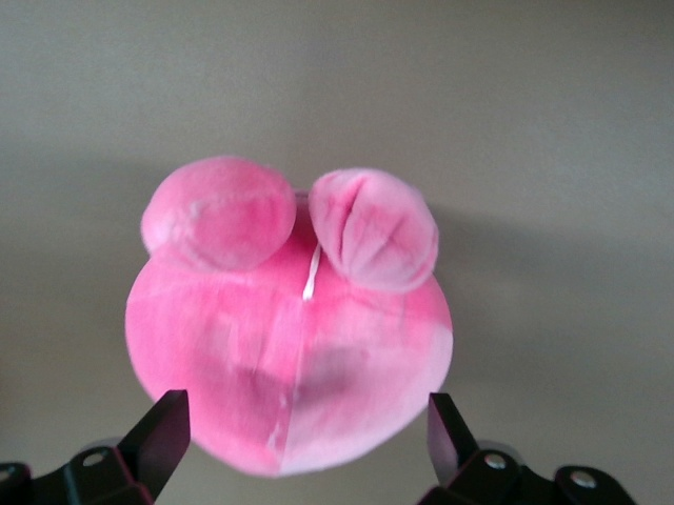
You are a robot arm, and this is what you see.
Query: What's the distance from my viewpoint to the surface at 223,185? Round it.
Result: 0.12m
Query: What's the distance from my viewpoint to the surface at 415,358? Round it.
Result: 0.20m
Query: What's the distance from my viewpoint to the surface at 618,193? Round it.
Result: 0.29m
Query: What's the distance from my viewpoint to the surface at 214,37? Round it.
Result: 0.27m
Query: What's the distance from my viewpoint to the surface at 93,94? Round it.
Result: 0.28m
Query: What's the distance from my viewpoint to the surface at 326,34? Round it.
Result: 0.27m
